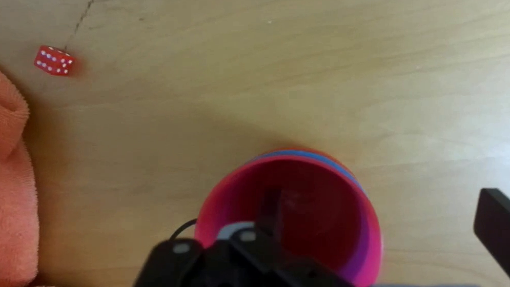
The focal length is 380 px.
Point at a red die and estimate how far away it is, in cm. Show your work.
Location: (54, 60)
Edge pixels: (49, 74), (59, 49)
Size in pixels = sqrt((59 - 49)^2 + (74 - 49)^2) = 27 px
Physical size ≈ 1.8 cm
Distance = focal length * physical size / size in pixels = 380 * 1.8 / 27 = 25.3 cm
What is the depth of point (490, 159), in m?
0.262
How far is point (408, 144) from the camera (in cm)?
26.3
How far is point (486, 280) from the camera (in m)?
0.275
